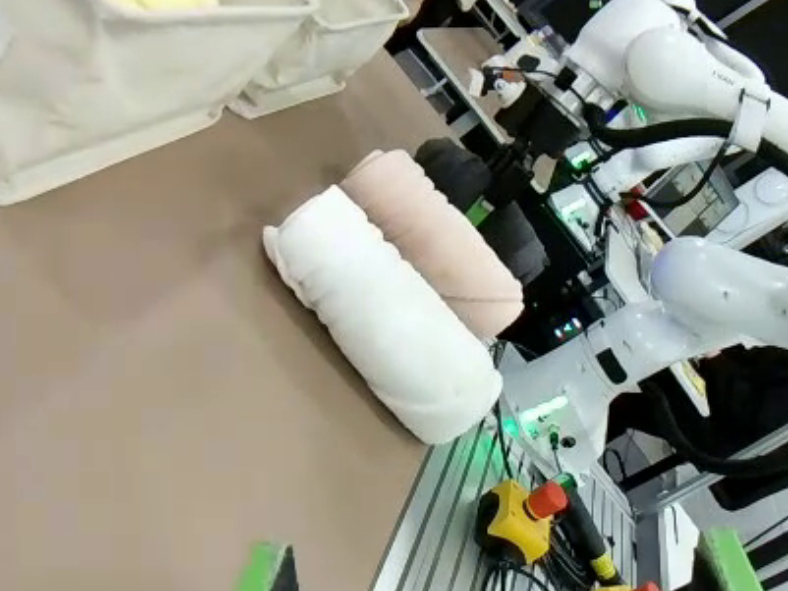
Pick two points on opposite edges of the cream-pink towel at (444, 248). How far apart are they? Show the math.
Physical span: about 21.0 cm
Edges: (364, 159), (509, 322)
Apparent span = sqrt((509 - 364)^2 + (322 - 159)^2) = 218 px
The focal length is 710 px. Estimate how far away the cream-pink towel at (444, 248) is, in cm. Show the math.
Depth = focal length * physical span / apparent span = 710 * 21.0 / 218 = 68.4 cm
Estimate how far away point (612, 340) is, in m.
1.021
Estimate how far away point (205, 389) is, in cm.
39.6
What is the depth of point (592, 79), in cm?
77.2
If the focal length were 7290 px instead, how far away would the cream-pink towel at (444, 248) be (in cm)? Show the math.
Depth = focal length * physical span / apparent span = 7290 * 21.0 / 218 = 702.2 cm
